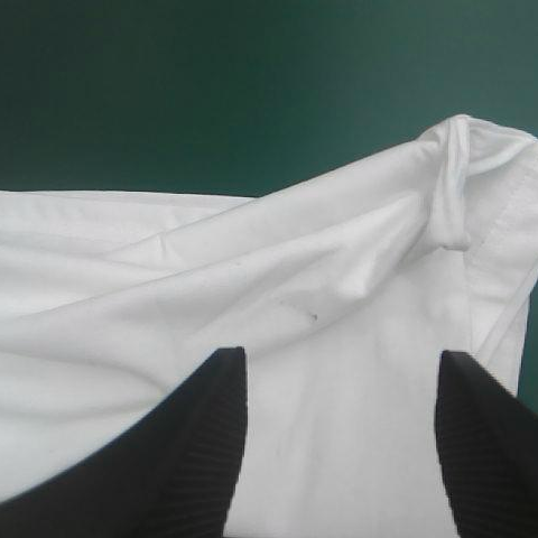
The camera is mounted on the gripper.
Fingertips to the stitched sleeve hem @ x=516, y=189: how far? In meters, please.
0.157 m from the fingertips.

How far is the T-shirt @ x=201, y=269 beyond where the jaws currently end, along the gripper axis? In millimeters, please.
Roughly 136 mm ahead of the tips.

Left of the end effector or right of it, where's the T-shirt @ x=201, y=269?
Hmm, left.

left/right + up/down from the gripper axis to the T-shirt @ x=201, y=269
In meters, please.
Move 0.065 m to the left and 0.031 m down.

